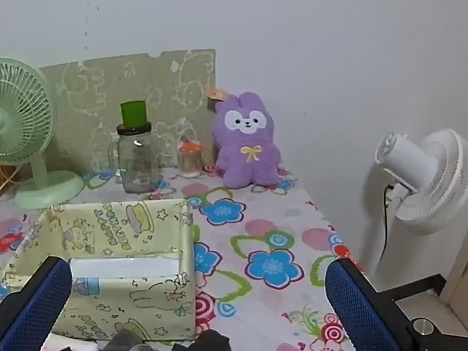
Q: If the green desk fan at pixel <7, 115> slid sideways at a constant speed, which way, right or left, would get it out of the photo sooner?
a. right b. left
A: b
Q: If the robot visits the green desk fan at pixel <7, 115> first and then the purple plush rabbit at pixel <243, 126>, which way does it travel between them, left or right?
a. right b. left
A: a
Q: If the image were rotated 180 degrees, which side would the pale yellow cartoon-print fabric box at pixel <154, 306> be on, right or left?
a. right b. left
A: a
